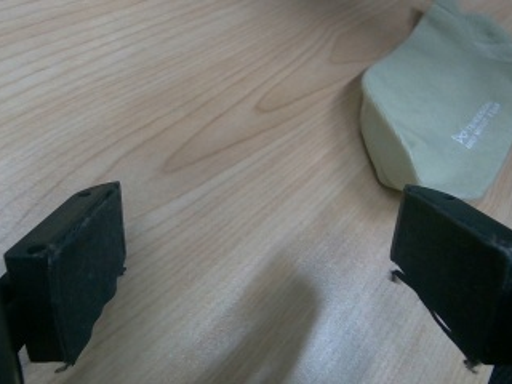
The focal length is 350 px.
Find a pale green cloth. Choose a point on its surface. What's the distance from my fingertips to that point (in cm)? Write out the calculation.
Where the fingertips would meet: pixel (256, 215), depth ≈ 11.4 cm
Pale green cloth: pixel (455, 88), depth ≈ 18.9 cm
Ahead = object depth − fingertip depth = 18.9 − 11.4 = 7.5 cm
Right of the fingertips ≈ 11.5 cm
Down from the fingertips ≈ -6.4 cm
Straight-line distance = √(ahead² + right² + down²) = √(7.5² + 11.5² + (-6.4)²) = 15.1 cm
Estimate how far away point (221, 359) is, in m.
0.10
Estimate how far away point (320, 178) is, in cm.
13.7
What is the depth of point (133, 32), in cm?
14.5
